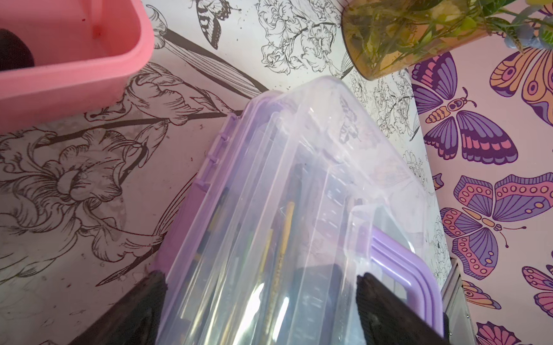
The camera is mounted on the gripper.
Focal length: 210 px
Looking at point 373,67 and point 94,209, the camera sits closer to point 94,209.
The range from the camera to point 316,18 is 33.5cm.
Measured from the camera, point 363,58 sits behind point 179,133 by 21.2cm.
The range from the camera to point 182,130 is 18.1cm.
The distance between the lens and point 410,302 is 20.8cm.
